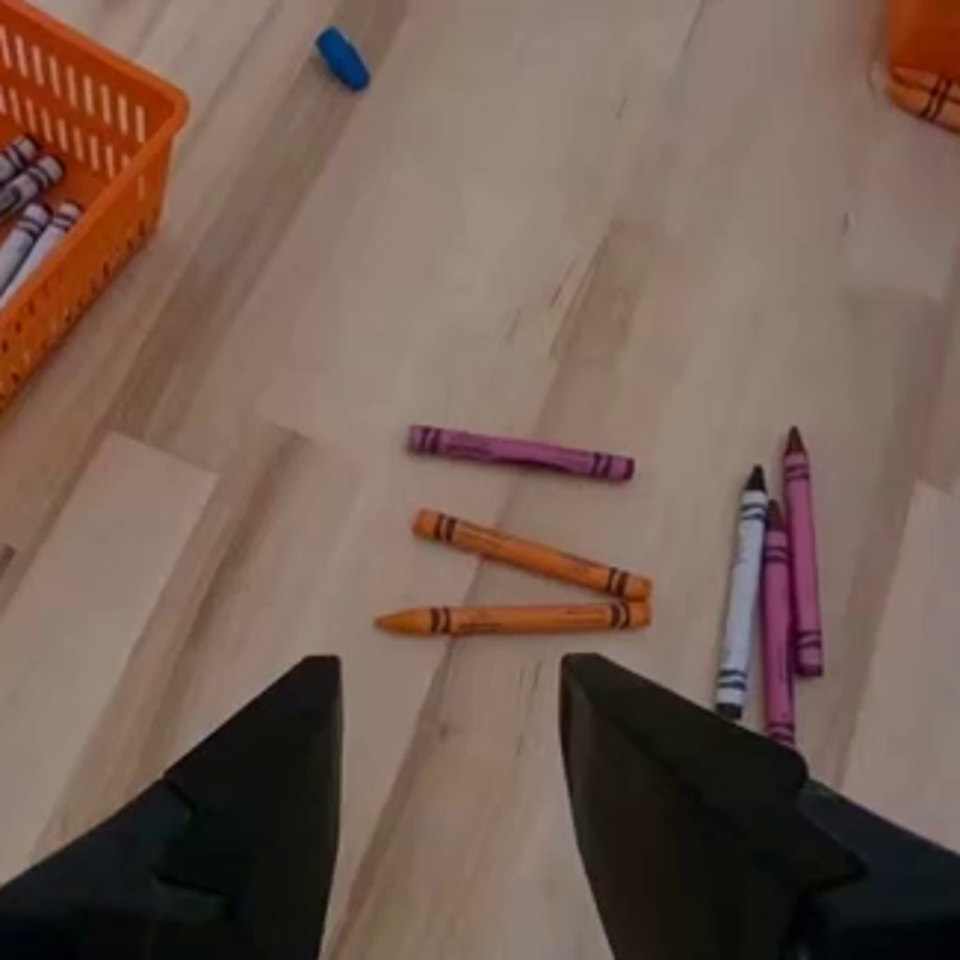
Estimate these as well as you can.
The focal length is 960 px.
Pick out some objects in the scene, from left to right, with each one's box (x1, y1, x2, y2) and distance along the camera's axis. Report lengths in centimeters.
- blue crayon piece: [316, 27, 369, 92]; 37.4 cm
- orange crayon: [378, 603, 653, 635]; 31.8 cm
- purple crayon: [408, 425, 635, 481]; 33.2 cm
- orange crayon: [414, 511, 653, 603]; 32.2 cm
- white crayon: [715, 467, 768, 721]; 32.1 cm

